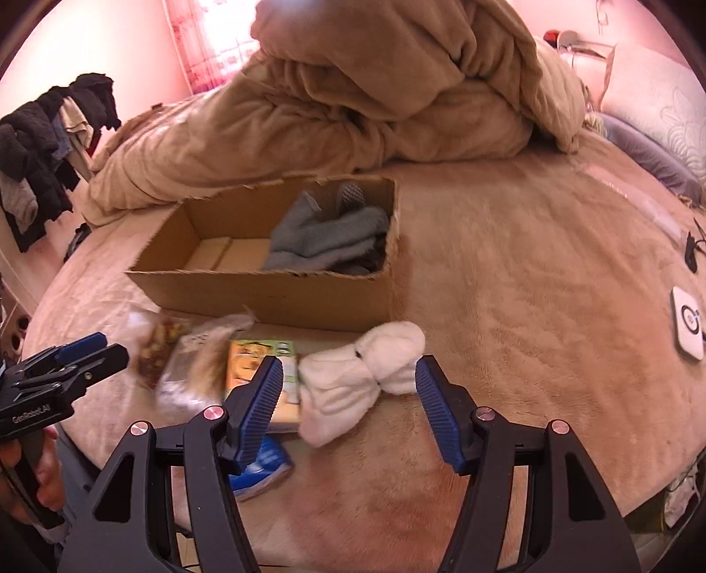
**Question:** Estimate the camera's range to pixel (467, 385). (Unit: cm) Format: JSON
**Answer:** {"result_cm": 15.9}

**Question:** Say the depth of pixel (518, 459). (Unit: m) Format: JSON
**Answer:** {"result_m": 0.060}

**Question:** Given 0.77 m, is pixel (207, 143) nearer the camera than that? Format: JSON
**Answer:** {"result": true}

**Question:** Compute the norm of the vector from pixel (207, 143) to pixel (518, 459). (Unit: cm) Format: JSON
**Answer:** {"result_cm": 49.7}

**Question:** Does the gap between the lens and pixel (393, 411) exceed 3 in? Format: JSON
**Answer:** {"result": true}

